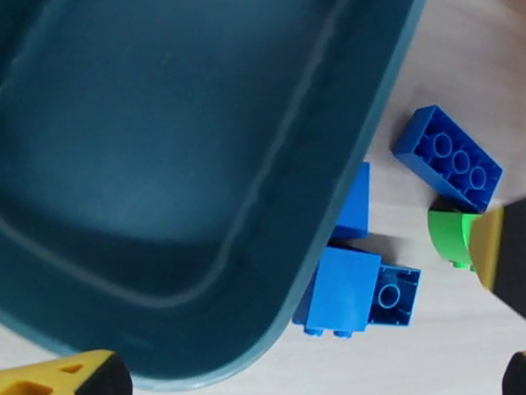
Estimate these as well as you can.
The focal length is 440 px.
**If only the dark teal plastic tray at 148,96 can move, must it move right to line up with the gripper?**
yes

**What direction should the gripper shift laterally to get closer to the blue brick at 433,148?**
right

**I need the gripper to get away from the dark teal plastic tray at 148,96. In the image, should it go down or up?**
down

